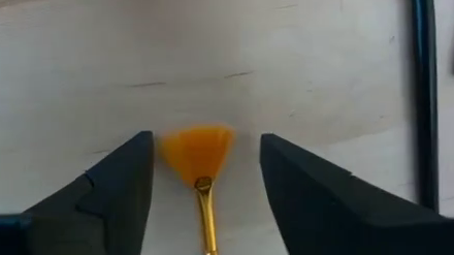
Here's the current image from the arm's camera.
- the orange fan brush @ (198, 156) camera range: 91 millimetres
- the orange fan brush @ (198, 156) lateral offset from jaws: left by 4 millimetres
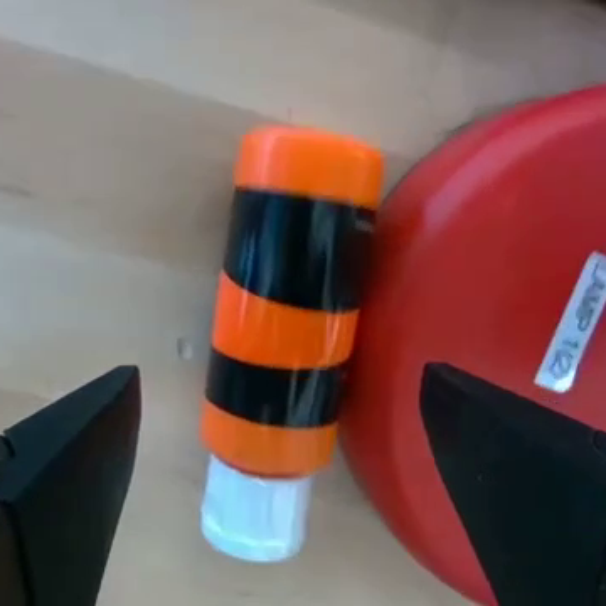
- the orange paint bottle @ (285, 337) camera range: 120 millimetres
